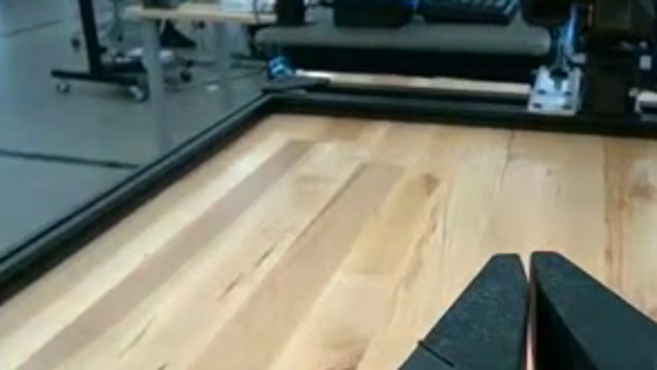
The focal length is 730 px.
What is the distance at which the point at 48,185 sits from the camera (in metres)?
3.150

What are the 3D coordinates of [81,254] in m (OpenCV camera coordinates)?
(-0.166, 0.047, 0.541)

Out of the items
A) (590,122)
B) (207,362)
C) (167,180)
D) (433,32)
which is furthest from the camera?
(433,32)

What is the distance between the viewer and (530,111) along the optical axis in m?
0.732

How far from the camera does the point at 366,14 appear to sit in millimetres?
1167

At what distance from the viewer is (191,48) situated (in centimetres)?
426.2

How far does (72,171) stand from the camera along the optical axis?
10.731 ft

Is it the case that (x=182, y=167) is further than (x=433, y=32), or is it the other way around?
(x=433, y=32)

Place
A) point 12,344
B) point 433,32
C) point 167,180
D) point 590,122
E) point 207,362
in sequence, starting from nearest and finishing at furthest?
point 207,362 → point 12,344 → point 167,180 → point 590,122 → point 433,32

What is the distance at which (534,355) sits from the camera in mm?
89

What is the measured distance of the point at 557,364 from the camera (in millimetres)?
82

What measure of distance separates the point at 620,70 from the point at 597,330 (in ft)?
2.232

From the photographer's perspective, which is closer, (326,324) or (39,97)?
(326,324)

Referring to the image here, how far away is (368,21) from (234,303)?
791 mm

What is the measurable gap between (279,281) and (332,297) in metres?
0.042

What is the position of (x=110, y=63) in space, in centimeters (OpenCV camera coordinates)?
(-120.6, -69.3, 439.4)

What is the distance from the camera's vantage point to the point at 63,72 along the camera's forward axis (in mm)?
4542

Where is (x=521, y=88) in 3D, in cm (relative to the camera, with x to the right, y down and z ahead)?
(23.1, -11.6, 84.5)

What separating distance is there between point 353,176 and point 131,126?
3.293 metres

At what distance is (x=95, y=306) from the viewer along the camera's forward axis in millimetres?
476

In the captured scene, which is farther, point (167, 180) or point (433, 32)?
point (433, 32)

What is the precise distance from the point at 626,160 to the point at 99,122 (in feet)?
11.610
